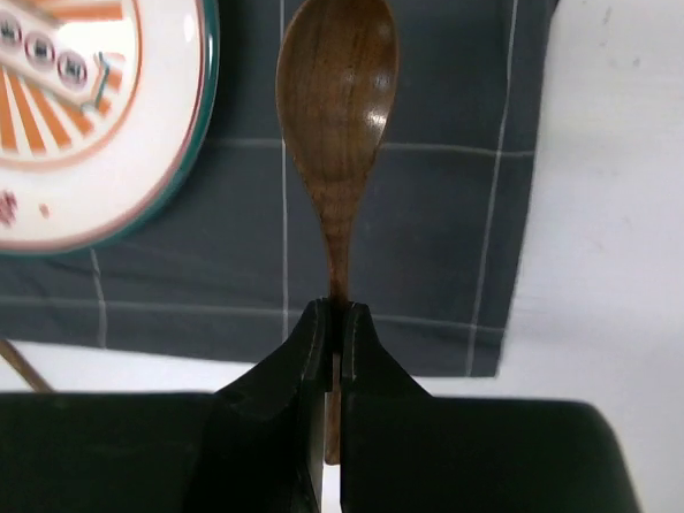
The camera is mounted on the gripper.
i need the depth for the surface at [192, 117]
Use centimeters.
It's roughly 18.5 cm from the lens.
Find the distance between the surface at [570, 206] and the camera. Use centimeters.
Its depth is about 20.3 cm.
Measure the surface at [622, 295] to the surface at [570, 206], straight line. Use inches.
I get 2.3 in.
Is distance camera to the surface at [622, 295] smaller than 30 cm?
Yes
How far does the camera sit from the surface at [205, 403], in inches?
1.4 in, roughly.
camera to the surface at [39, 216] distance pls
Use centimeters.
I'd say 21.4 cm.
